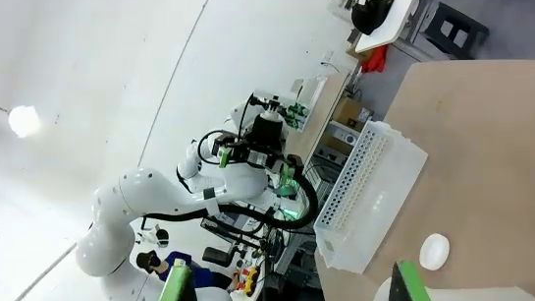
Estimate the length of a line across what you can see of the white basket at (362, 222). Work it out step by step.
Physical size ≈ 28.0 cm
Edge pixels: (332, 266), (400, 134)
Size in pixels = √((400 − 332)² + (266 − 134)²) = 148 px
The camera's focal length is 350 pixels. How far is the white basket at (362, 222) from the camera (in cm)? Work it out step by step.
Distance = focal length × physical size ÷ size in pixels = 350 × 28.0 ÷ 148 = 66.2 cm
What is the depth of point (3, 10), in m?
3.667
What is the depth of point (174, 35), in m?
4.139
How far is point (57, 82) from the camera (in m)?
4.159
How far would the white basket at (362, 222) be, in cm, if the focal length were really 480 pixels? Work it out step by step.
Distance = focal length × physical size ÷ size in pixels = 480 × 28.0 ÷ 148 = 90.8 cm
